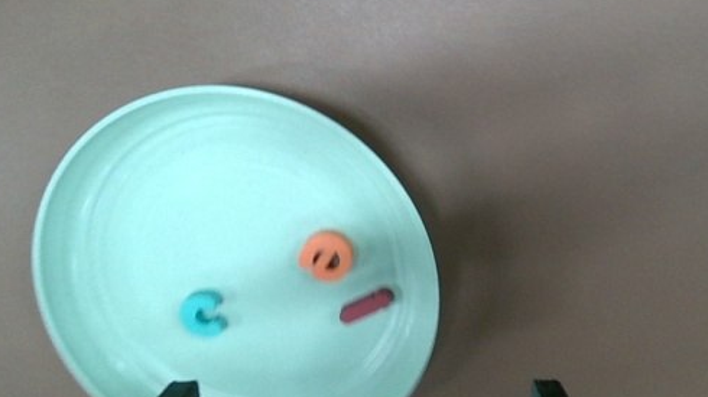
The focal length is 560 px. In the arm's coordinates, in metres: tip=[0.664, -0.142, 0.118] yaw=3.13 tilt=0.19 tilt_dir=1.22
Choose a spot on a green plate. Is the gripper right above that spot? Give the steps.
Green plate: at (153, 204)
Where the gripper would land: (397, 247)
Gap right in the image: about -0.122 m
Gap up in the image: about 0.020 m
Image right, in the arm's axes = (cos(yaw), sin(yaw)) = (cos(3.13), sin(3.13)) = (-1.000, 0.012)
Image up, in the arm's axes = (-sin(yaw), cos(yaw)) = (-0.012, -1.000)
Move = gap right * image right + gap up * image up = -0.122 * (-1.000, 0.012) + 0.020 * (-0.012, -1.000) = (0.122, -0.021) m
Goal = tip + move = (0.664, -0.142) + (0.122, -0.021) = (0.786, -0.163) m
Distance to move = sqrt(0.122^2 + (-0.021)^2) = 0.124 m
Lined up (within 0.02 m)? 0.124 >= 0.02, so no
